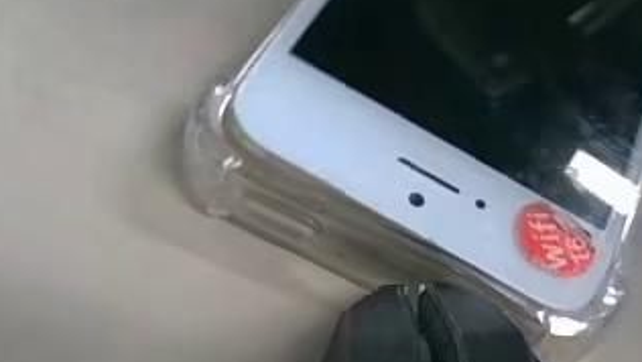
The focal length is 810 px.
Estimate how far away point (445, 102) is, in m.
0.11
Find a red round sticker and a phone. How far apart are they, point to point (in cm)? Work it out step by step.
Red round sticker: pixel (555, 243), depth ≈ 10.6 cm
Phone: pixel (470, 74), depth ≈ 11.6 cm
Difference across the image ≈ 2.7 cm
Depth difference = 11.6 − 10.6 = 1.0 cm
Total distance = √(difference across the image² + depth difference²) = √(2.7² + 1.0²) = 2.9 cm
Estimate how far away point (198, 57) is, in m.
0.12
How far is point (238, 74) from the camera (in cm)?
10.8
